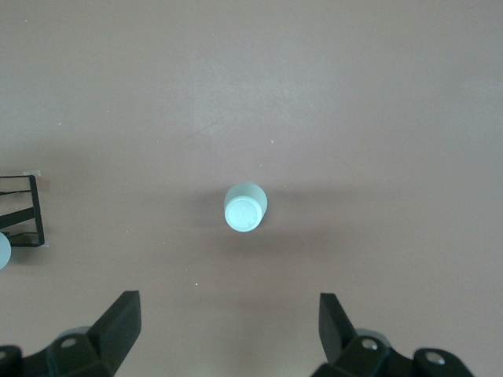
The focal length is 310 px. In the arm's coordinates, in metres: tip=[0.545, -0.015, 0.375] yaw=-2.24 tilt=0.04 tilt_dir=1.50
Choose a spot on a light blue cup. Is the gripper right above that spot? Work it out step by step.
Light blue cup: at (245, 203)
Where the gripper would land: (250, 202)
Gap right in the image ≈ -0.008 m
Gap up in the image ≈ -0.001 m
Image right, in the arm's axes = (cos(yaw), sin(yaw)) = (cos(-2.24), sin(-2.24)) = (-0.620, -0.784)
Image up, in the arm's axes = (-sin(yaw), cos(yaw)) = (0.784, -0.620)
Move = gap right · image right + gap up · image up = -0.008 · (-0.620, -0.784) + (-0.001) · (0.784, -0.620) = (0.004, 0.007) m
Goal = tip + move = (0.545, -0.015) + (0.004, 0.007) = (0.549, -0.008) m
Distance to move = √(0.004² + 0.007²) = 0.008 m
Lined up (within 0.02 m)? 0.008 < 0.02, so yes
